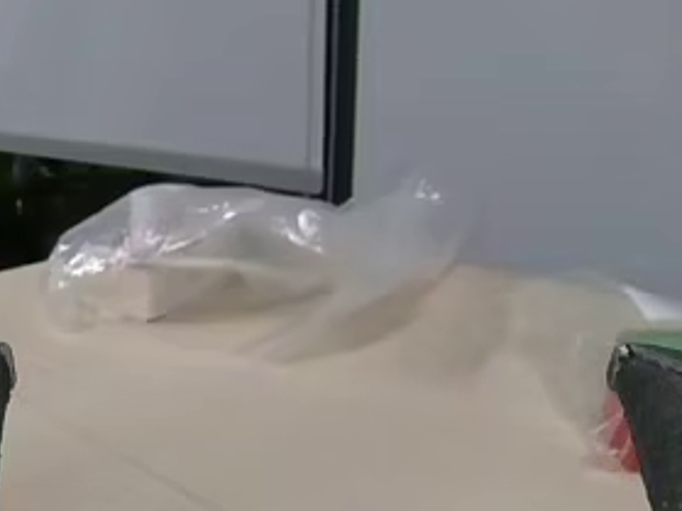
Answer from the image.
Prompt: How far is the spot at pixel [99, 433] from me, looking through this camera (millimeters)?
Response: Depth: 442 millimetres.

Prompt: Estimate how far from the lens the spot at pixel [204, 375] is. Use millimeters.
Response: The depth is 523 millimetres.

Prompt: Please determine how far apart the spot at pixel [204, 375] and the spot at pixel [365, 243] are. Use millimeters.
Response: They're about 188 millimetres apart.

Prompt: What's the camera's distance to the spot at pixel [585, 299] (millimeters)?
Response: The depth is 619 millimetres.

